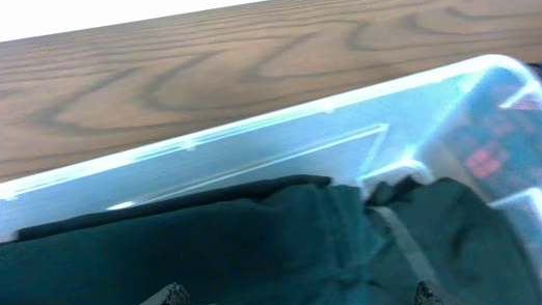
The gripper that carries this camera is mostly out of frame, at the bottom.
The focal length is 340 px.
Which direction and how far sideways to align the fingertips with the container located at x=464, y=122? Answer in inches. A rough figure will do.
right by 5
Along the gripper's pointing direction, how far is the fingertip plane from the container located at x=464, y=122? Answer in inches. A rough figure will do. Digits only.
8
